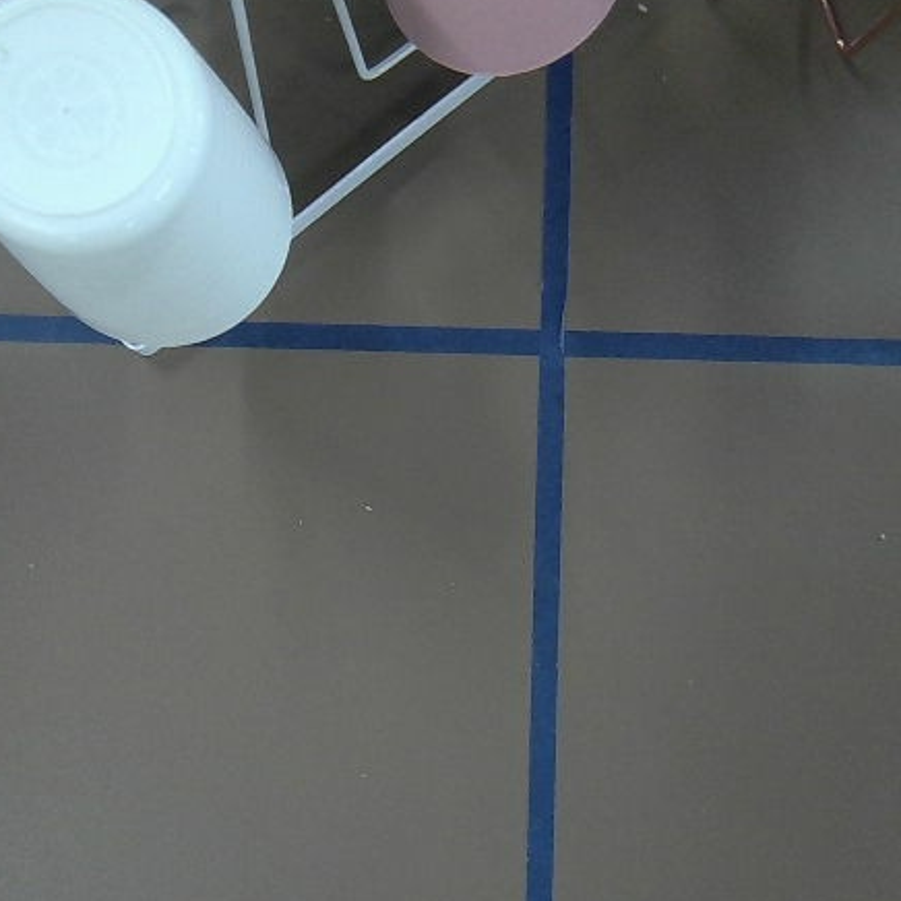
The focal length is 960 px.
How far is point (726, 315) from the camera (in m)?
0.358
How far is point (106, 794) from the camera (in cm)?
35.4
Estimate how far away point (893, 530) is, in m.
0.357
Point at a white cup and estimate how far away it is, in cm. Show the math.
Position in the image: (116, 162)
Opposite edges: (13, 257), (214, 73)
Apparent span = √((214 - 13)² + (257 - 73)²) = 273 px
True span ≈ 5.9 cm
Distance from the camera = focal length · true span / apparent span = 960 · 5.9 / 273 = 20.7 cm
